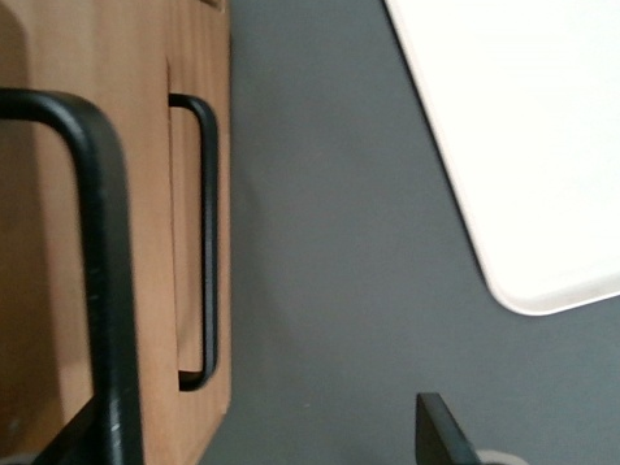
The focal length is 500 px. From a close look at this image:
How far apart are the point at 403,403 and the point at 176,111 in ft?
0.985

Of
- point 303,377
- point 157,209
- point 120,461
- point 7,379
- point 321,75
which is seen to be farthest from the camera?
point 303,377

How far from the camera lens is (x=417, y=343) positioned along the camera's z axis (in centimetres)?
41.0

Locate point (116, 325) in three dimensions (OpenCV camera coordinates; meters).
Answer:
(-0.049, 0.024, 0.125)

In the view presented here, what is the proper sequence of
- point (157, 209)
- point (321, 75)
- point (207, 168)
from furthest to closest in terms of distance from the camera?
point (321, 75)
point (207, 168)
point (157, 209)

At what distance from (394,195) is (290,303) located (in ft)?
0.410

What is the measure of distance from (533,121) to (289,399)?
30.0 centimetres

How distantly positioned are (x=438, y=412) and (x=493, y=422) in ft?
1.089

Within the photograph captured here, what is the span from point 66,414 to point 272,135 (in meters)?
0.264

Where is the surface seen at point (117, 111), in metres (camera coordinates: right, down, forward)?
(-0.077, -0.048, 0.196)

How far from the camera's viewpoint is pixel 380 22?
35.9cm

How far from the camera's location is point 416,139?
0.374m

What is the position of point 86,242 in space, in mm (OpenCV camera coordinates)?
(-56, 2, 123)

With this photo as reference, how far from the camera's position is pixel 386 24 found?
0.359 m

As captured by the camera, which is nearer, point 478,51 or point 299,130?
point 478,51

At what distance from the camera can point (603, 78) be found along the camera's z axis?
342 mm

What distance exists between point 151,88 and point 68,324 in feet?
0.354

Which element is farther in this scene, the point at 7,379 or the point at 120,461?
the point at 7,379

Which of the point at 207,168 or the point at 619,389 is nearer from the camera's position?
the point at 207,168

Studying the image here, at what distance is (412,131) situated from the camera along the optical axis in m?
0.373

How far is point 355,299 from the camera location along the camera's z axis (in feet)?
1.348

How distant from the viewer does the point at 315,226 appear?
1.322 ft

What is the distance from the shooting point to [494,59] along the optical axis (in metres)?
0.351
